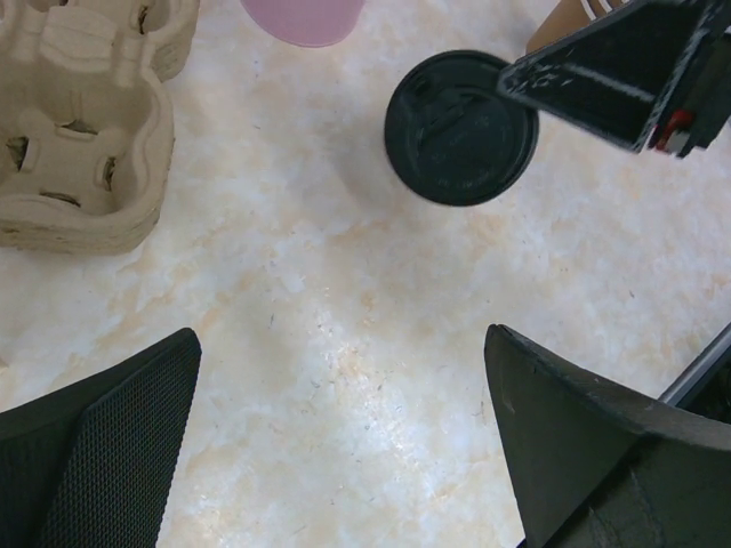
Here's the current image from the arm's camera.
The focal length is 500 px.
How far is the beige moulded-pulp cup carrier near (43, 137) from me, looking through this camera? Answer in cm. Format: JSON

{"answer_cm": 26.4}

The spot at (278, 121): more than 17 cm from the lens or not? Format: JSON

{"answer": true}

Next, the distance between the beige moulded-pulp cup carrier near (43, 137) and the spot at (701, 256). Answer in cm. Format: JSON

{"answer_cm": 58.2}

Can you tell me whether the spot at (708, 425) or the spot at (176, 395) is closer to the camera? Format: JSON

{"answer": "spot at (708, 425)"}

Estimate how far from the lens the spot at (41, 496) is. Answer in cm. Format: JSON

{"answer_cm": 6.9}

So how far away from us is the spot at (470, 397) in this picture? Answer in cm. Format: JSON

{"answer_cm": 37.5}

